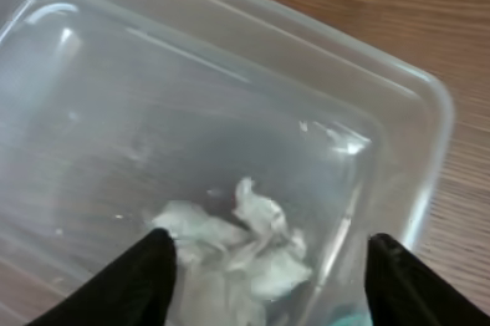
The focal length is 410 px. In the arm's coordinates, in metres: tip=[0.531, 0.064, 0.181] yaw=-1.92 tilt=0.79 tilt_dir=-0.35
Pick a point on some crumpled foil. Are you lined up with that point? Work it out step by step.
Crumpled foil: pixel (235, 237)
Going straight down, the gripper lands at: (270, 247)
Error right in the image ≈ -0.023 m
Error up in the image ≈ 0.007 m
Image right, in the arm's axes = (cos(yaw), sin(yaw)) = (cos(-1.92), sin(-1.92)) = (-0.342, -0.940)
Image up, in the arm's axes = (-sin(yaw), cos(yaw)) = (0.940, -0.342)
Move = error right * image right + error up * image up = -0.023 * (-0.342, -0.940) + 0.007 * (0.940, -0.342) = (0.014, 0.019) m
Target = tip + move = (0.531, 0.064) + (0.014, 0.019) = (0.545, 0.083) m
Length of the move = sqrt(0.014^2 + 0.019^2) = 0.024 m
Lined up (within 0.02 m)? 0.024 >= 0.02, so no
